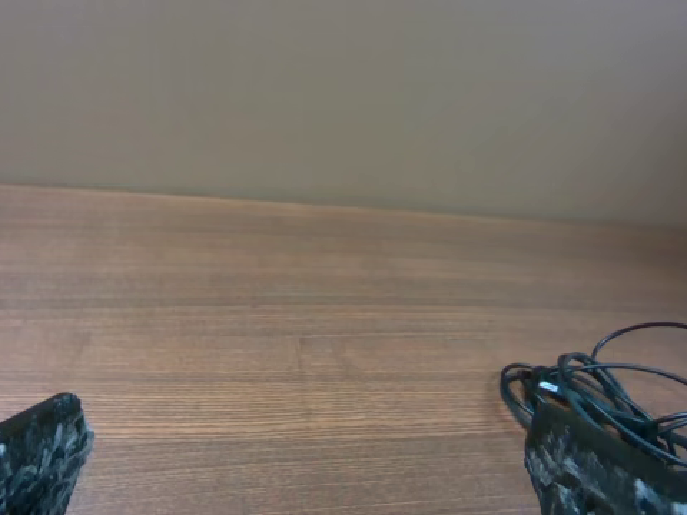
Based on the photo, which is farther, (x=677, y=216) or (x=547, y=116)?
(x=677, y=216)

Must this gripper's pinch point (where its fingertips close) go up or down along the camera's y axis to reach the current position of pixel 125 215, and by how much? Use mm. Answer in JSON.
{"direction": "up", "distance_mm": 83}

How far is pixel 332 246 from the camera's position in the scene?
0.533 m

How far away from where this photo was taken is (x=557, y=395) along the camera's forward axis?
1.180ft

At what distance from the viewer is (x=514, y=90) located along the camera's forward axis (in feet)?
2.033

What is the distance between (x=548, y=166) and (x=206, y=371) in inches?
22.73

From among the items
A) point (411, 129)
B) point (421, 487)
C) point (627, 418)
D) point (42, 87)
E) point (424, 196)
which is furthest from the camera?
point (424, 196)

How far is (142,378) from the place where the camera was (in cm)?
31.5

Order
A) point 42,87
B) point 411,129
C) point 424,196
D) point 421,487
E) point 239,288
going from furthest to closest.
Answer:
point 424,196, point 411,129, point 42,87, point 239,288, point 421,487

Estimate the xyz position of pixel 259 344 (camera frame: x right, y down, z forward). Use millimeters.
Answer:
(-68, 69, 368)

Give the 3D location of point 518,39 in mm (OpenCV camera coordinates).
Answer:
(215, -269, 585)

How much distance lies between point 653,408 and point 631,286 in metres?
0.229

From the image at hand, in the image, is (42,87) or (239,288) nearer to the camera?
(239,288)

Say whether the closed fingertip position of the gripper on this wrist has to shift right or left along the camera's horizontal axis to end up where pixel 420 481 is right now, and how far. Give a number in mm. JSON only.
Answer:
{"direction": "right", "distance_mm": 54}

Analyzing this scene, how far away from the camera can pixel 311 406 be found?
32.2cm

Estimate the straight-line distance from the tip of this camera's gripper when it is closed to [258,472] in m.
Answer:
0.204

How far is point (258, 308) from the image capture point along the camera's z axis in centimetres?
40.9

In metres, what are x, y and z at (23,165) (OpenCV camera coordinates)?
(-0.391, -0.113, 0.539)

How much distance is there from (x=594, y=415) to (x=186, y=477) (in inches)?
11.06

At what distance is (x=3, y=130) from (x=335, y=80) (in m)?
0.397

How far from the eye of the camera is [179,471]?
0.262 meters

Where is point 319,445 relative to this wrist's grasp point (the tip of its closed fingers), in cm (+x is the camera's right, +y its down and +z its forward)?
(-0.8, 8.6, 20.1)

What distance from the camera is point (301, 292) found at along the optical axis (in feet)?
1.447

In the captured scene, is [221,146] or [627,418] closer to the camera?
[627,418]

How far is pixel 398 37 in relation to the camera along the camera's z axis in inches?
21.79

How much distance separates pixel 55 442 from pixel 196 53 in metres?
0.524

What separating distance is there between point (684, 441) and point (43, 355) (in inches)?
17.71
